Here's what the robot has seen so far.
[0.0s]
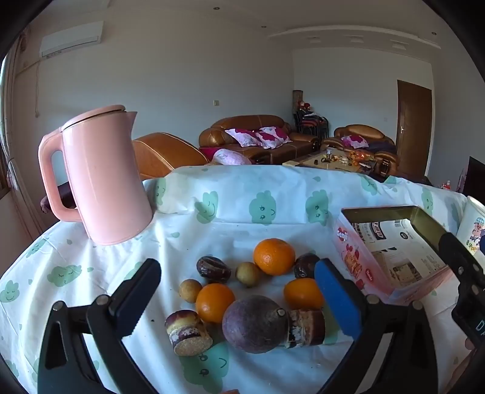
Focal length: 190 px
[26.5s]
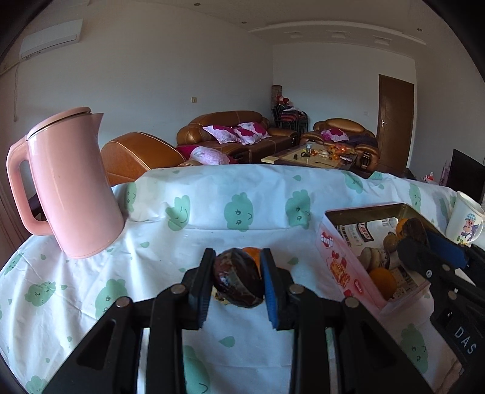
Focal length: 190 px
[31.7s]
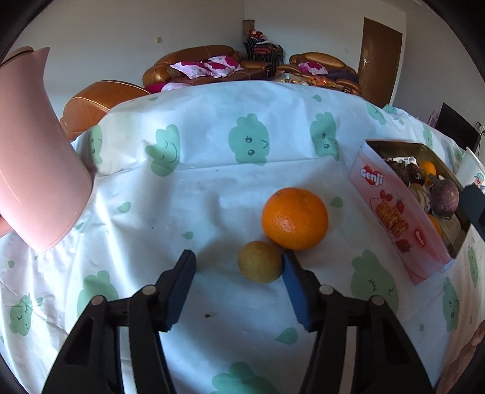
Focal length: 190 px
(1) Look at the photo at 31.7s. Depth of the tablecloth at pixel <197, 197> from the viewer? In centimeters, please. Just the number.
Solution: 16.2
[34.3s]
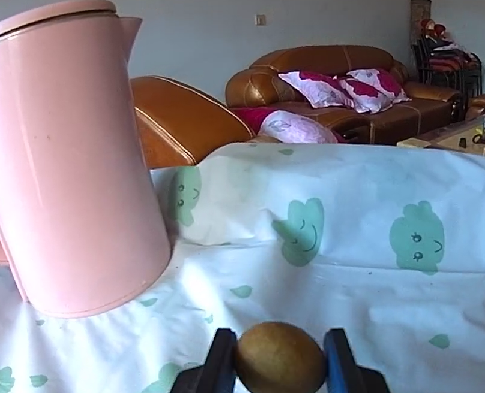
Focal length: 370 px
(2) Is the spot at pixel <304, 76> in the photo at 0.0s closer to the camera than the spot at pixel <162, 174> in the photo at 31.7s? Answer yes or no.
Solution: No.
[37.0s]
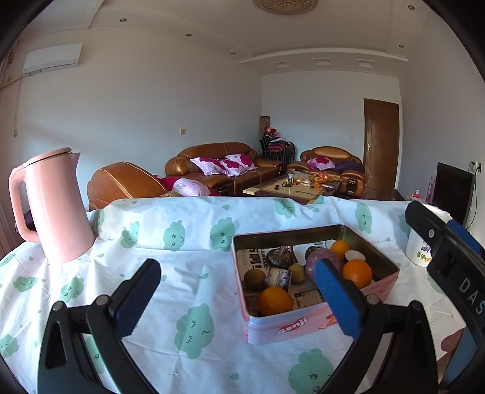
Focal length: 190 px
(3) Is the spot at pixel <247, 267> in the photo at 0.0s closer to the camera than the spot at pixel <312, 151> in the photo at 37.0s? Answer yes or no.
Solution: Yes.
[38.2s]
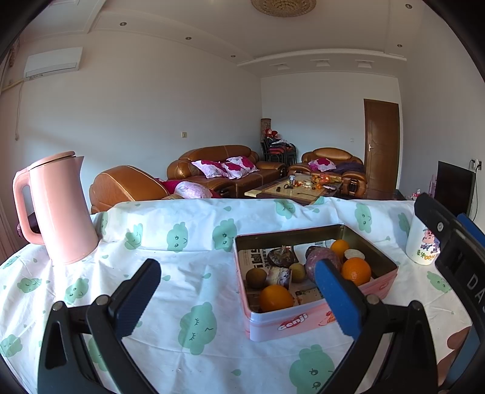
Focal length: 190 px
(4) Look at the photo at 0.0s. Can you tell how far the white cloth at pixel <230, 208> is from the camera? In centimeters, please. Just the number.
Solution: 31.0
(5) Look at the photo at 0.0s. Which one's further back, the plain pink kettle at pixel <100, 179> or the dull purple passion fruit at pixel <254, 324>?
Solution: plain pink kettle
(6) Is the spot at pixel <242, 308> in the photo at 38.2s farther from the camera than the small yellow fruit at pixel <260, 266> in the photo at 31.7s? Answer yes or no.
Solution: Yes.
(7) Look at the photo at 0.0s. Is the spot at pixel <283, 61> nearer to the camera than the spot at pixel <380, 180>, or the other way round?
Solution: spot at pixel <380, 180>
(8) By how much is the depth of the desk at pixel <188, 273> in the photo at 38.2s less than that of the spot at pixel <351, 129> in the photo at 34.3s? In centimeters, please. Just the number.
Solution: 183.3
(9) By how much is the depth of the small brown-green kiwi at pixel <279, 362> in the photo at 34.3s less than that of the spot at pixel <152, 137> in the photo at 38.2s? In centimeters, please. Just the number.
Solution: 220.1
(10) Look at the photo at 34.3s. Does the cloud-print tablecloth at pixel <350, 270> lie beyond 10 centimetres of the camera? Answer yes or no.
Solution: Yes.
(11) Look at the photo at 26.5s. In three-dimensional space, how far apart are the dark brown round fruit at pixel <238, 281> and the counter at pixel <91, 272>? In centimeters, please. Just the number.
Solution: 22.8
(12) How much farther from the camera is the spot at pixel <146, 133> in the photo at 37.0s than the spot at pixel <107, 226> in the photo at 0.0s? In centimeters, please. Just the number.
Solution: 195.5
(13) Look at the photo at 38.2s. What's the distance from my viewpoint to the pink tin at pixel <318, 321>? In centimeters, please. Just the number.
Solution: 15.2
